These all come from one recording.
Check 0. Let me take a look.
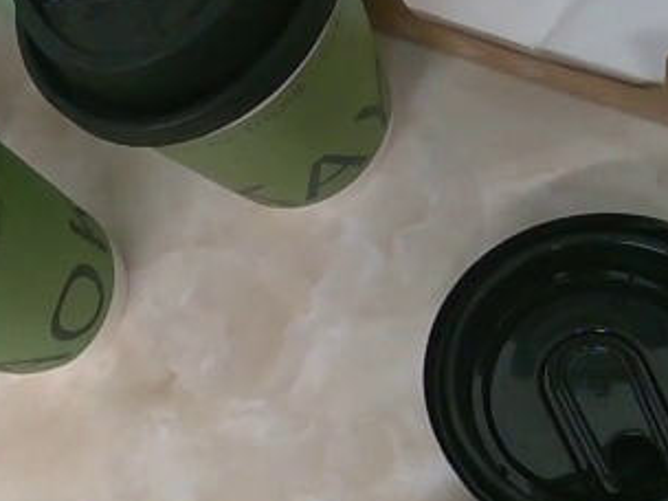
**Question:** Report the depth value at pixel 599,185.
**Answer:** 27.6 cm

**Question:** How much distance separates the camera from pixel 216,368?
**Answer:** 29.8 cm

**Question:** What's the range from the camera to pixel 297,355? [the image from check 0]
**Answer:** 29.1 cm

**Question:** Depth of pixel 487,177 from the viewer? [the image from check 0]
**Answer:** 28.8 cm

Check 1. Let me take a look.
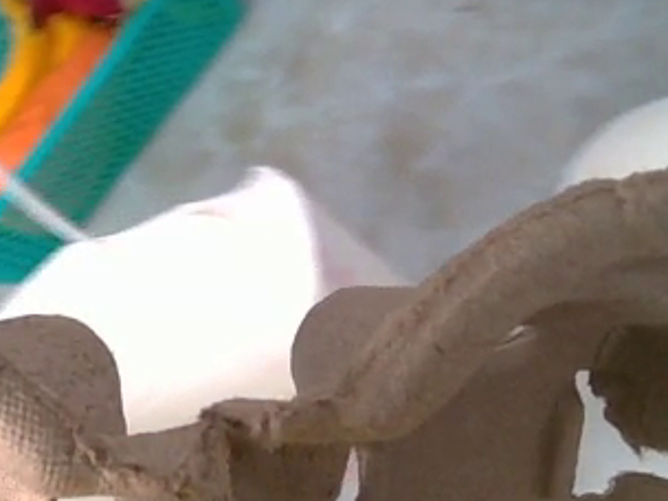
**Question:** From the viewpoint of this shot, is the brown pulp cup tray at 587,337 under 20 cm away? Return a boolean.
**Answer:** true

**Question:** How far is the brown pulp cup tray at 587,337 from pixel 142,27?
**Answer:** 50.5 cm

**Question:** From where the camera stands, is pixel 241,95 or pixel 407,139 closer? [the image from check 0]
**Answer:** pixel 241,95

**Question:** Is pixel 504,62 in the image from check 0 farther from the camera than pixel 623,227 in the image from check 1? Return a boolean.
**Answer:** true

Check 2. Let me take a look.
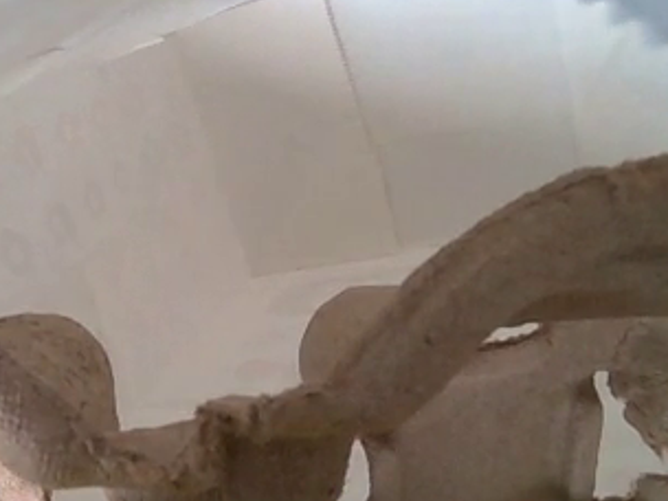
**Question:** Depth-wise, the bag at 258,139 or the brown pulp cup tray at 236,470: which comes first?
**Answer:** the brown pulp cup tray

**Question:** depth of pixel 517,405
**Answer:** 10.6 cm

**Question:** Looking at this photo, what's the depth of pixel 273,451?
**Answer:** 6.9 cm

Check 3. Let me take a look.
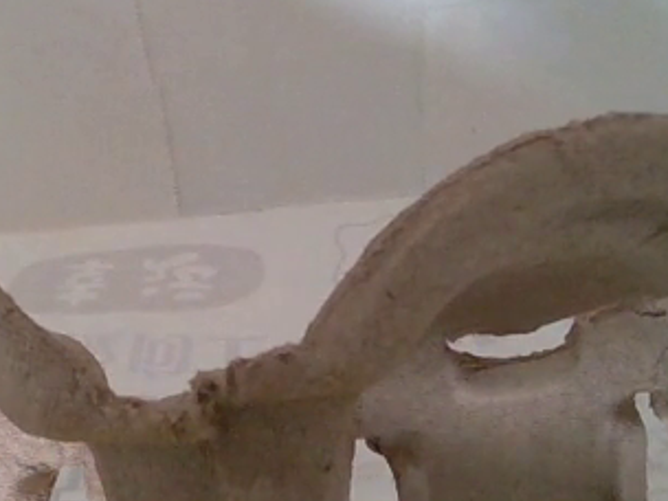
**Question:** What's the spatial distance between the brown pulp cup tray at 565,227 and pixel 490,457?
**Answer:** 3.7 cm

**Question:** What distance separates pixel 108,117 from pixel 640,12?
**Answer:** 16.4 cm

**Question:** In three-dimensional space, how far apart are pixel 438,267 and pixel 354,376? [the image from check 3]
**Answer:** 1.1 cm

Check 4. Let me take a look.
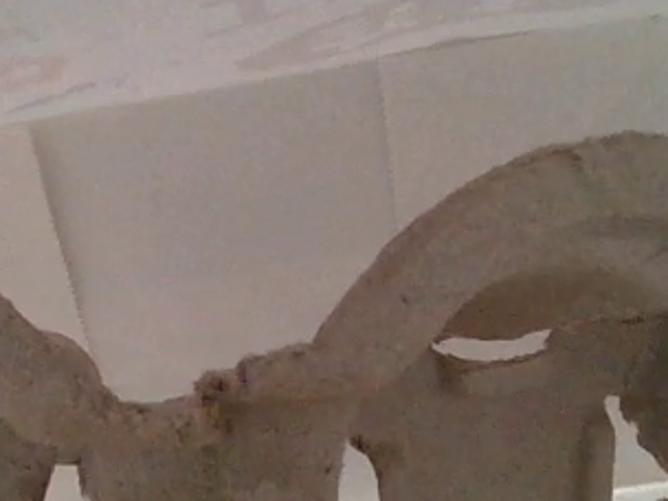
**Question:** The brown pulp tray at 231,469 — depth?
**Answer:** 6.9 cm

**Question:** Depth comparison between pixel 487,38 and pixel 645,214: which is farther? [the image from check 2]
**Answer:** pixel 487,38

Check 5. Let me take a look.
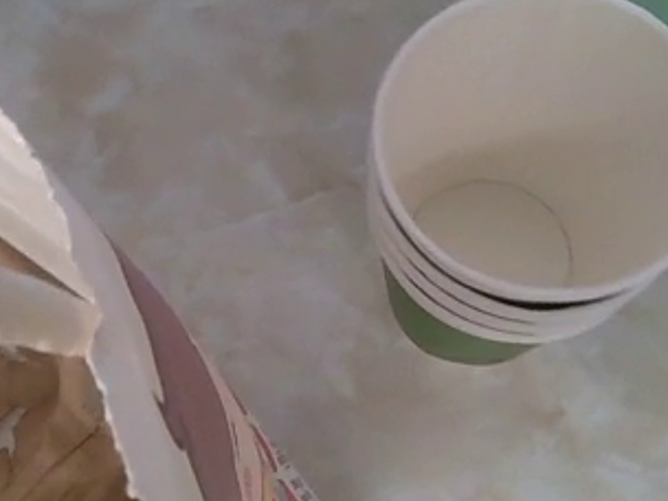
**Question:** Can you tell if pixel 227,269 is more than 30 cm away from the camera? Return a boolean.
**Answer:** true

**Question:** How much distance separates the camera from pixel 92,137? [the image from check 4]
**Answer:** 19.2 cm

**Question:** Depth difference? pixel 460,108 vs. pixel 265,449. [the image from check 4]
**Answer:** 12.6 cm

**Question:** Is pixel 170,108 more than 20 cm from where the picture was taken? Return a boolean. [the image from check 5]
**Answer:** true

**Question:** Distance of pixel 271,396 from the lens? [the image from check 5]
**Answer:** 36.2 cm

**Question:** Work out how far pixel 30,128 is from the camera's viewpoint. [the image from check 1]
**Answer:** 60.6 cm

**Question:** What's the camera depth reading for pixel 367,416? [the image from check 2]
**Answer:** 7.0 cm

